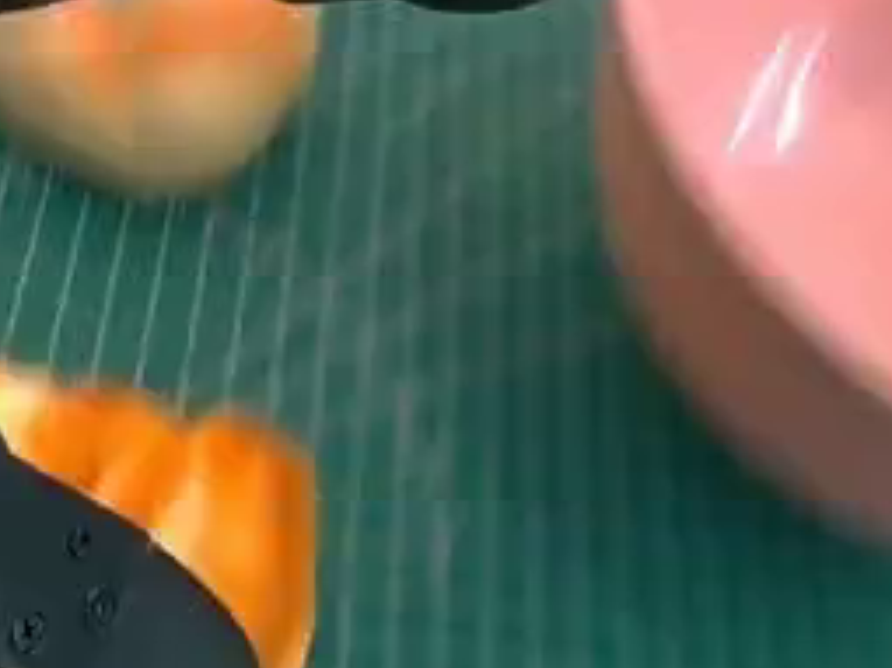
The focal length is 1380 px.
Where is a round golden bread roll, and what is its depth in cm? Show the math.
Position in the image: (155, 85)
Endpoints: (2, 125), (316, 54)
Apparent span = √((316 − 2)² + (125 − 54)²) = 322 px
Physical span ≈ 7.2 cm
Depth = focal length × physical span / apparent span = 1380 × 7.2 / 322 = 30.9 cm
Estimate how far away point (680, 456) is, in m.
0.296
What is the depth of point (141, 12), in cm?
29.0
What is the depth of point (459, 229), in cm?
32.3
